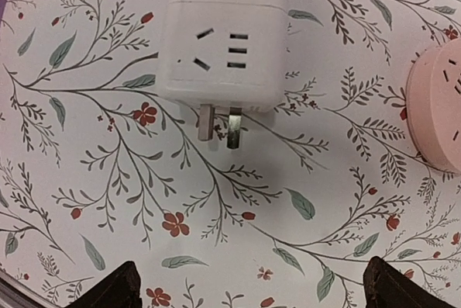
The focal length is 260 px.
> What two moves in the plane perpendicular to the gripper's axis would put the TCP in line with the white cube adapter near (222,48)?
The in-plane displacement from the gripper axis to the white cube adapter near (222,48) amounts to 1.2 cm left and 7.8 cm up.
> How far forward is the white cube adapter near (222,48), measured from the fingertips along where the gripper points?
It's 4.8 cm.
